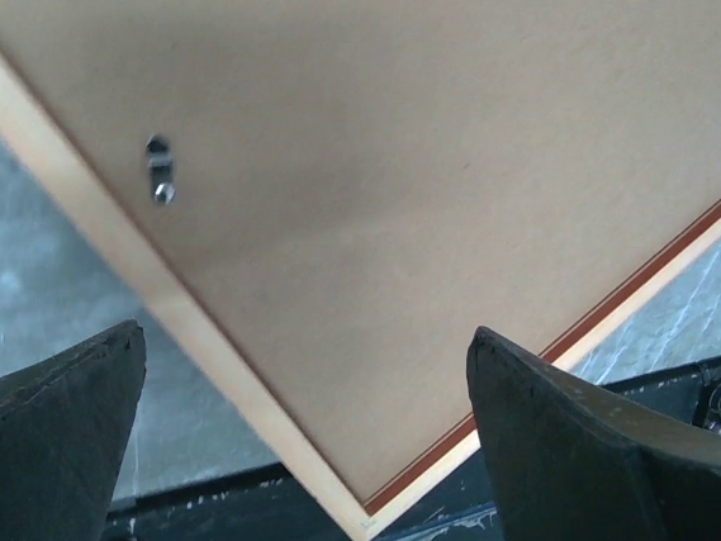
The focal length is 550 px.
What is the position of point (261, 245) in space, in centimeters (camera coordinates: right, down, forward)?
(-4.0, -1.0, 21.8)

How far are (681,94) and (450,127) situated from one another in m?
0.148

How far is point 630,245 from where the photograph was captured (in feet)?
1.054

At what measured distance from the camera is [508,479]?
11.7 cm

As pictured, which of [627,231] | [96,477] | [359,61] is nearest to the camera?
[96,477]

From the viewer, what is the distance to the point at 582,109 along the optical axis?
27.2 cm

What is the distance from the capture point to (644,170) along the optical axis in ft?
1.004

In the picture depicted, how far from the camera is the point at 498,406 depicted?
0.123 m

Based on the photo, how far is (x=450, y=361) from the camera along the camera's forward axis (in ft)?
0.946

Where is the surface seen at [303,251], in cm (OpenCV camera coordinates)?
(-2.4, -0.8, 22.7)

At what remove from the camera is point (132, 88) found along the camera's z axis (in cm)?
17.7

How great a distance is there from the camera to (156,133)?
18.5 cm

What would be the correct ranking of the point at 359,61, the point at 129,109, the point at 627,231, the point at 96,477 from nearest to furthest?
the point at 96,477 < the point at 129,109 < the point at 359,61 < the point at 627,231

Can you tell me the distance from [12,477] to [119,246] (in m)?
0.117

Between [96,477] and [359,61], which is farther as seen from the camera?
[359,61]

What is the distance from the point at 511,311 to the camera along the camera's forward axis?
0.976ft

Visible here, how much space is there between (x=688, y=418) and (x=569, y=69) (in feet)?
1.047

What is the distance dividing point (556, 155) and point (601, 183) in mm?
38

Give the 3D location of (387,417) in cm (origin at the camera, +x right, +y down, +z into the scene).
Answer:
(1.3, 7.4, 27.8)

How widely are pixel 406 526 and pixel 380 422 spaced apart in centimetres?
8.6

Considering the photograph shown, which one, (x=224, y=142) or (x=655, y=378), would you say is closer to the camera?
(x=224, y=142)

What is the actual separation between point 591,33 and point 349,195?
5.57 inches

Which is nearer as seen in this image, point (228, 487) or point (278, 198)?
point (278, 198)
